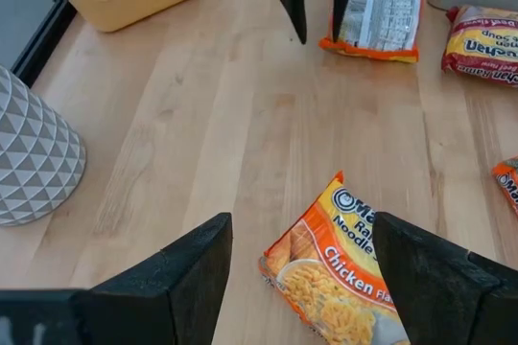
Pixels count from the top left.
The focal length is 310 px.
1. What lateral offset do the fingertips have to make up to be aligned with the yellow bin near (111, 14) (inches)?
Approximately 9 in to the left.
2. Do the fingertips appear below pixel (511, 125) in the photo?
Yep.
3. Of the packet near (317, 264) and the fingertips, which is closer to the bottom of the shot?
The packet near (317, 264) is nearer the bottom of the shot than the fingertips.
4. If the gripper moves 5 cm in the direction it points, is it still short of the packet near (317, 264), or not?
Yep
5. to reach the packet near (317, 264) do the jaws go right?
Yep
